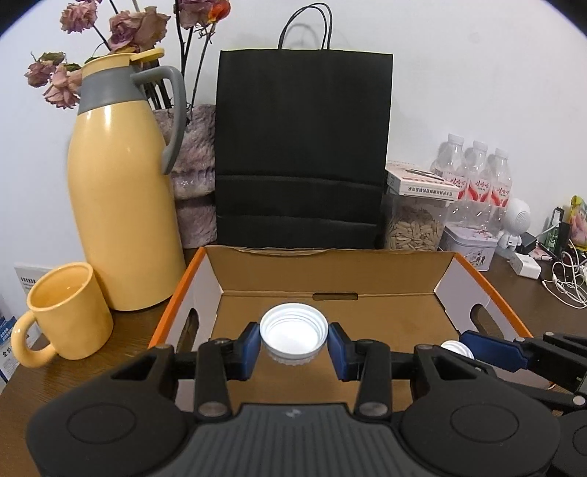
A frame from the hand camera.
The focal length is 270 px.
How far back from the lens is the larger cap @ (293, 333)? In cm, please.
The depth is 15.2 centimeters.

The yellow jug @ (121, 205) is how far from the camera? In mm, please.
246 millimeters from the camera.

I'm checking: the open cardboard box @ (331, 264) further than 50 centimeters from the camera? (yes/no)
no

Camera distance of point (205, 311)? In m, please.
About 0.279 meters.

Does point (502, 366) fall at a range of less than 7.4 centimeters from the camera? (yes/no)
no

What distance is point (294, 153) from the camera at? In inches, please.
It's 14.5 inches away.

